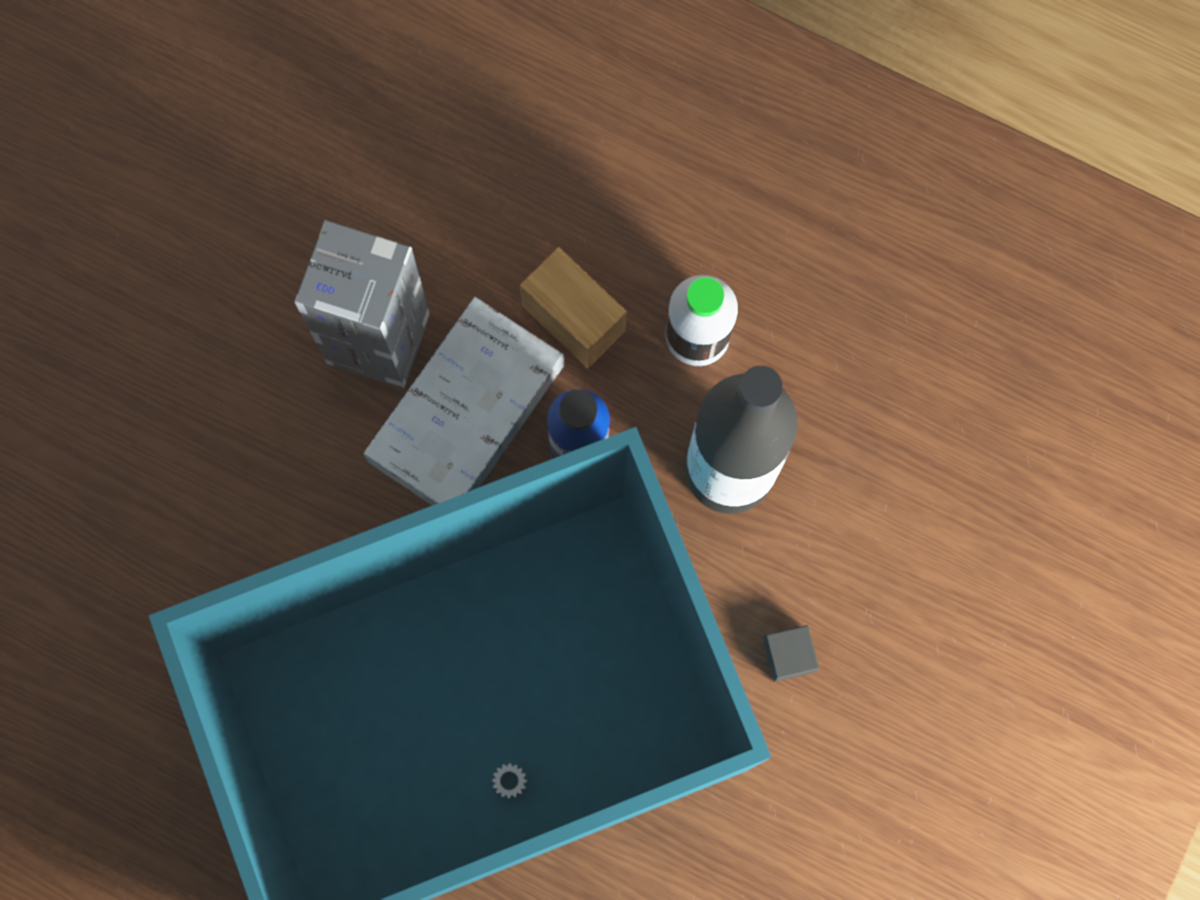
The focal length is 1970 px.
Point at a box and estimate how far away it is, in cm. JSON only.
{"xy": [465, 406], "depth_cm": 164.2}
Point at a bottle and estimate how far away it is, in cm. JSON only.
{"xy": [576, 421], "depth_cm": 154.8}
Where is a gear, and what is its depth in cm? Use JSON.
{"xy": [502, 773], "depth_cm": 160.0}
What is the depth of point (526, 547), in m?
1.655
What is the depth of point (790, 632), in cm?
161.9
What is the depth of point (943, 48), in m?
2.403
